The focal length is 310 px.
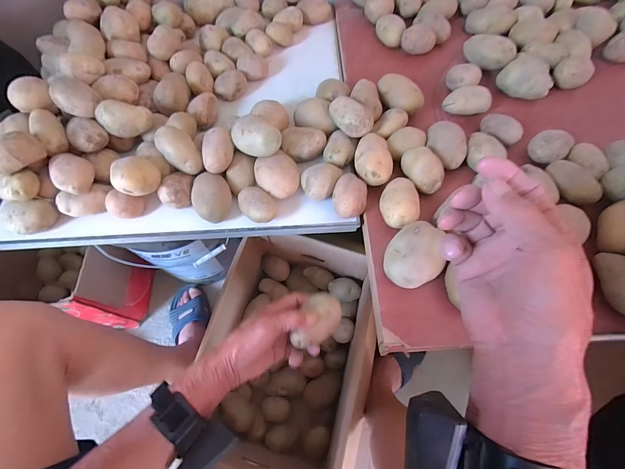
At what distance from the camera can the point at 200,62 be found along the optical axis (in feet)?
1.925

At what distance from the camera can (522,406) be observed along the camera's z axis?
190 millimetres

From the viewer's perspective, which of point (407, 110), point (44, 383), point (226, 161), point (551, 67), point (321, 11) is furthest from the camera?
point (321, 11)

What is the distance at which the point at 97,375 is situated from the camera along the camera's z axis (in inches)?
17.31

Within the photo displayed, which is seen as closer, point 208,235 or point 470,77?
point 208,235

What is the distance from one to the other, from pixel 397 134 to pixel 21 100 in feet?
1.874

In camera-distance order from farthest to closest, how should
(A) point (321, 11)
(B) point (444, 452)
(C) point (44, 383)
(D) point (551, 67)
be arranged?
(A) point (321, 11), (D) point (551, 67), (C) point (44, 383), (B) point (444, 452)

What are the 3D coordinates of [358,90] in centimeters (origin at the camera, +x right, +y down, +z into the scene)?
(7.6, -23.8, 51.1)

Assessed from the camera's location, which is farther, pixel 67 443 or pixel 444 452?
pixel 67 443

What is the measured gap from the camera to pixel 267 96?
2.017 ft

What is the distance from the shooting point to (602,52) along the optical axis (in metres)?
0.593

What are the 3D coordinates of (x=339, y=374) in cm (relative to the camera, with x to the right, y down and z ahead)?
(5.9, 31.0, 68.8)

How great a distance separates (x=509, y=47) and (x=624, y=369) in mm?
576

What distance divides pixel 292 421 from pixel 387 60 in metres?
0.777

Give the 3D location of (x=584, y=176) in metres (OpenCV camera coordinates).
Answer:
(0.377, -0.081, 0.429)

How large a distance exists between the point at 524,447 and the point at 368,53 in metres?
0.663

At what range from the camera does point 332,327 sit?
0.422 meters

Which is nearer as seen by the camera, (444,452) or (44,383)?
(444,452)

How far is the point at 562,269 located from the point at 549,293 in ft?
0.054

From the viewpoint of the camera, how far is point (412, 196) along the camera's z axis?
43.1 cm

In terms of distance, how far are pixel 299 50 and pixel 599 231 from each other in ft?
2.048

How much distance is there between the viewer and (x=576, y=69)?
53.4cm

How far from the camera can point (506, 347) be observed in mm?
201
